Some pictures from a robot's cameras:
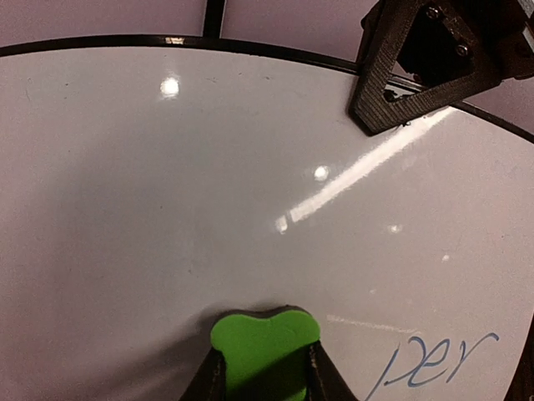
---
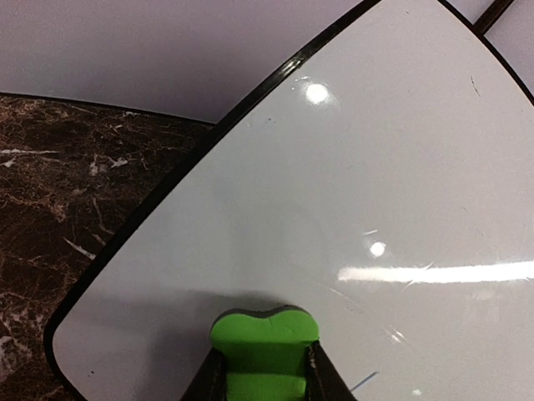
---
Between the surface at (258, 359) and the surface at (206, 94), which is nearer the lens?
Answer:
the surface at (258, 359)
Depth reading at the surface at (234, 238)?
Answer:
around 4in
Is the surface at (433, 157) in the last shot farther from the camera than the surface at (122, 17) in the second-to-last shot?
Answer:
no
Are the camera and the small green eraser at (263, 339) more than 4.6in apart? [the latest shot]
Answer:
no
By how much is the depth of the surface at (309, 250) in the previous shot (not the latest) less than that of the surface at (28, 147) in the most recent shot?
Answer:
3in
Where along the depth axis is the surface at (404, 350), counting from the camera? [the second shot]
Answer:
around 4in
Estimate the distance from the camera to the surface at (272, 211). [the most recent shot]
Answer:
around 4in
